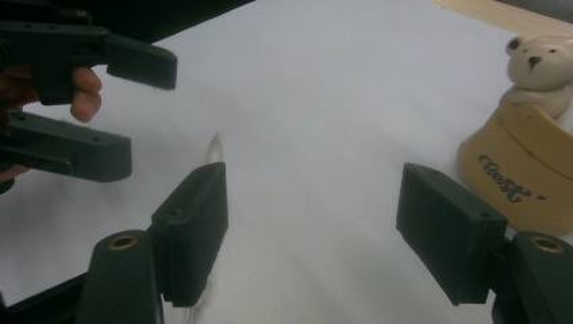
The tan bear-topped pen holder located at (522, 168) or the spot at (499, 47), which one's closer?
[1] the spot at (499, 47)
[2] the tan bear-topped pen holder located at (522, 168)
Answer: [2] the tan bear-topped pen holder located at (522, 168)
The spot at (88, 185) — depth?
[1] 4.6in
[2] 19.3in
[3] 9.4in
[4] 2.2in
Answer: [3] 9.4in
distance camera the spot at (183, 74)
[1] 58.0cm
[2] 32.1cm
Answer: [2] 32.1cm
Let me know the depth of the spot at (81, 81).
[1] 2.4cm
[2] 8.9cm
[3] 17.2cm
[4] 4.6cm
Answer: [3] 17.2cm
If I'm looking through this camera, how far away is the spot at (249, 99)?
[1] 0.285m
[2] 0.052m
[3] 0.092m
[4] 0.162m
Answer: [1] 0.285m
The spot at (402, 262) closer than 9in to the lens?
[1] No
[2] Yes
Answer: [2] Yes
